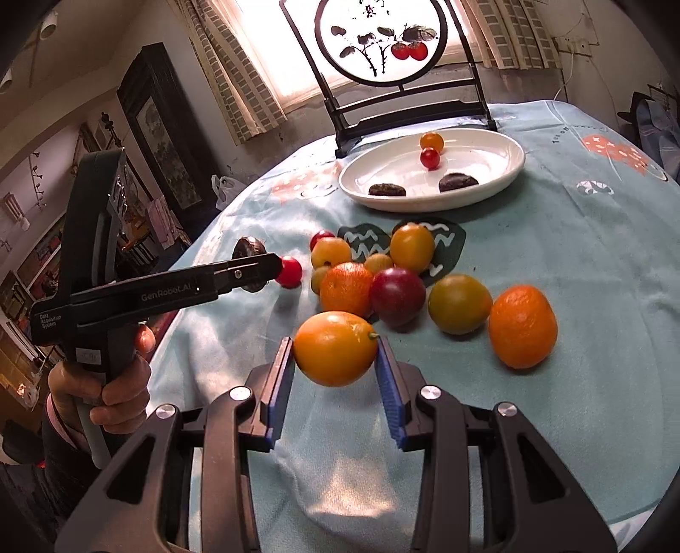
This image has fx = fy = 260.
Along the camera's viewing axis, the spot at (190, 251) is 48.2 cm out.
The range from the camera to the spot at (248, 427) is 6.5 cm.
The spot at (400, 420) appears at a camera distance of 6.9 cm.
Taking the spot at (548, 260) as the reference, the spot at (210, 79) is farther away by 77.8 cm.
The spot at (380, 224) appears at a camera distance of 27.2 cm.
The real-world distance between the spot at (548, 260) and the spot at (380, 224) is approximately 17.3 cm.
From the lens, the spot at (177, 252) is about 176.7 cm away.
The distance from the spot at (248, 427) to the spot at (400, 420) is 4.6 cm.
